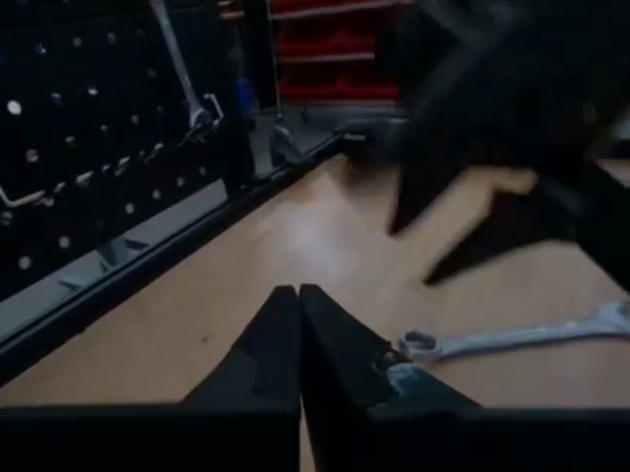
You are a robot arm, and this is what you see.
Is the surface at (369, 110) nearer the camera than the surface at (483, 339) is?

No

Is the surface at (343, 211) nearer the camera than the surface at (296, 12) is?

Yes

Is the surface at (351, 54) nearer the camera than the surface at (262, 245) is?

No

